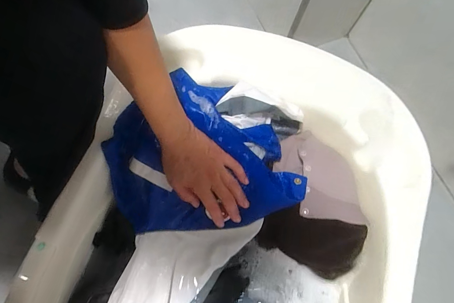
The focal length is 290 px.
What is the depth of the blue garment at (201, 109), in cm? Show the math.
Edge pixels: (110, 176), (307, 177)
Real size ≈ 32.2 cm
Apparent size = sqrt((307 - 110)^2 + (177 - 176)^2) = 197 px
Depth = focal length * real size / apparent size = 290 * 32.2 / 197 = 47.4 cm
